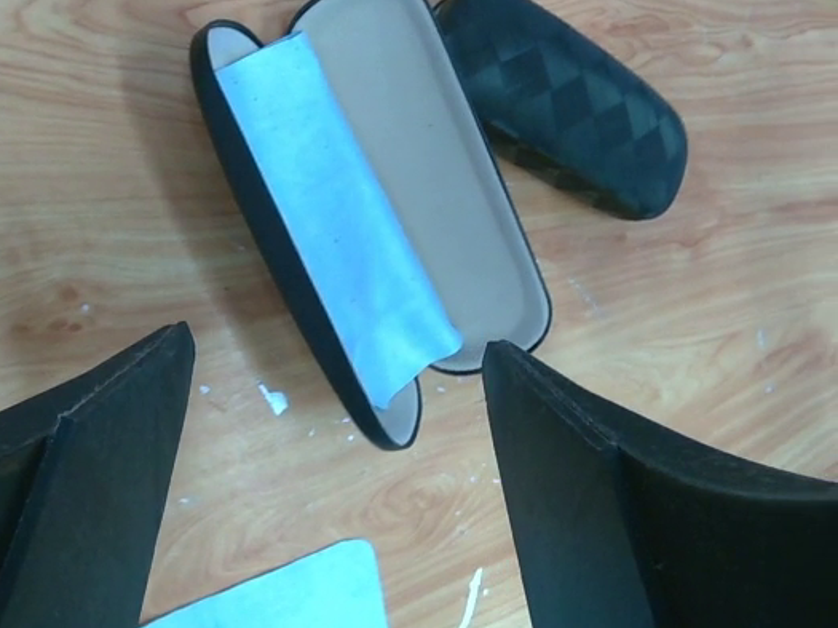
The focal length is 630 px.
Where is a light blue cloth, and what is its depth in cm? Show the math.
Location: (361, 261)
Edge pixels: (253, 53), (417, 374)
Span in the image = √((417 - 253)² + (374 - 53)²) = 360 px
Real span ≈ 13.9 cm
Distance = focal length · real span / span in the image = 630 · 13.9 / 360 = 24.3 cm
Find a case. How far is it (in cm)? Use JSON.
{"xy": [371, 26], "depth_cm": 22.9}
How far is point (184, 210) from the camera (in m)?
0.228
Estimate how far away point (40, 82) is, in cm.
20.8
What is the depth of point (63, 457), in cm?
8.2
